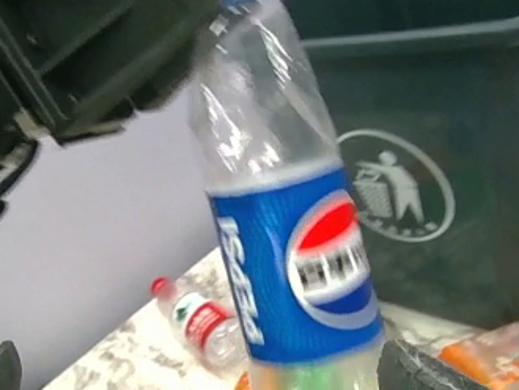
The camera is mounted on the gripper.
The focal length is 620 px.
Would tapping the bin located at [469, 46] from the left move it closer to the middle of the image?
No
Suppose I mirror this picture across its vertical axis. Would the bin located at [469, 46] then appear on the right or left?
Left
